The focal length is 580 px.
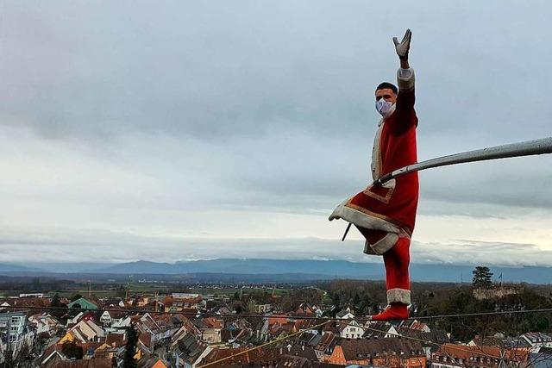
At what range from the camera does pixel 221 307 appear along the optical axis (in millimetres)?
53062

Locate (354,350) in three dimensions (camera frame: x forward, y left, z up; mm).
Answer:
(25359, -3427, -7228)

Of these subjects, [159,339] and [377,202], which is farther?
[159,339]

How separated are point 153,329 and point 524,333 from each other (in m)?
29.2

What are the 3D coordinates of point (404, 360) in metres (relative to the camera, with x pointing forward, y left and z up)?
(22.20, -4.87, -6.72)

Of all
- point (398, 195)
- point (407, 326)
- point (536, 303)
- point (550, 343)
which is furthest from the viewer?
point (536, 303)

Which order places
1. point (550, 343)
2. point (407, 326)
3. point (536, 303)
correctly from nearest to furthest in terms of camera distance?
1. point (407, 326)
2. point (550, 343)
3. point (536, 303)

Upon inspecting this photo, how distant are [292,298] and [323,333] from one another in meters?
32.1

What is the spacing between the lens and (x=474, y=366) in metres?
12.2

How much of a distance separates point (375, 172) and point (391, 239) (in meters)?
0.46

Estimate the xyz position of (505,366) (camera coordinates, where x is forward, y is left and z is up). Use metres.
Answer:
(7.09, -2.79, -2.22)

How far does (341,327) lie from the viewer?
92.3 ft

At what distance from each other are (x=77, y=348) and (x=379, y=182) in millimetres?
27832

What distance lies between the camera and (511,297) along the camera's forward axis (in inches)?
1411

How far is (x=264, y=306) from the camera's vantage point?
175ft

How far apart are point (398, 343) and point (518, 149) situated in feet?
73.2

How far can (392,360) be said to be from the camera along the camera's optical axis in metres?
21.6

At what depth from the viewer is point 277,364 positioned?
2381 centimetres

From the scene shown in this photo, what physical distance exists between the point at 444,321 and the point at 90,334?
26631 mm

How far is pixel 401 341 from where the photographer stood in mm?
22391

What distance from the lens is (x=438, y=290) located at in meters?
51.0

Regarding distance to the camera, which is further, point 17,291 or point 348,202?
point 17,291

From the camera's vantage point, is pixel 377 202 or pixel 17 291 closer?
pixel 377 202
